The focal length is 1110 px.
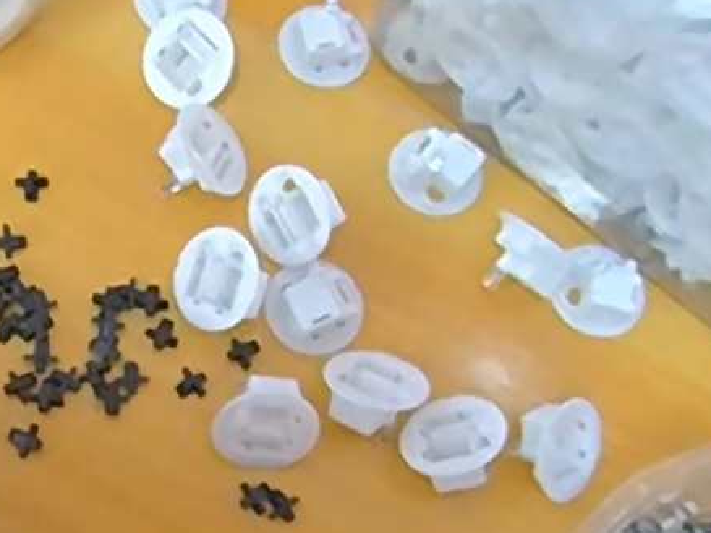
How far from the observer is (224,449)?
34.4cm

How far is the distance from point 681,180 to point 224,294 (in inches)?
5.64

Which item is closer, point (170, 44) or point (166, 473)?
point (166, 473)

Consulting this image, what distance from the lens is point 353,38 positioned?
408 millimetres

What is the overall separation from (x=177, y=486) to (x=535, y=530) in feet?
0.375

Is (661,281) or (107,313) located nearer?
(107,313)

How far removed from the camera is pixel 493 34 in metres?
0.361

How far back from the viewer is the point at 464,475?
1.140ft

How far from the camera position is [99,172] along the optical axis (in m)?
0.376

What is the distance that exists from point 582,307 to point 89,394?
0.169 metres

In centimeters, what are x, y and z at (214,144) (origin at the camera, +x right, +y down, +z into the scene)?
(-4.9, -4.1, 37.9)

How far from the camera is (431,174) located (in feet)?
1.295

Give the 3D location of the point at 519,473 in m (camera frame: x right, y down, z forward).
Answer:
(0.051, 0.066, 0.362)

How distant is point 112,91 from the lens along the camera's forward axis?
38.7 centimetres

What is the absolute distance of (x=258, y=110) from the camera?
0.402 m

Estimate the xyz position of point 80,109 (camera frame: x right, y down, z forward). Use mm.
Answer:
(-97, -55, 384)

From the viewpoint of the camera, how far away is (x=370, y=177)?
40.2 centimetres

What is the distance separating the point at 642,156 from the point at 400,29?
0.331ft

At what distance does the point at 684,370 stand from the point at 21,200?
0.233 m

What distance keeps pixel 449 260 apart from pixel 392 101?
0.062 m
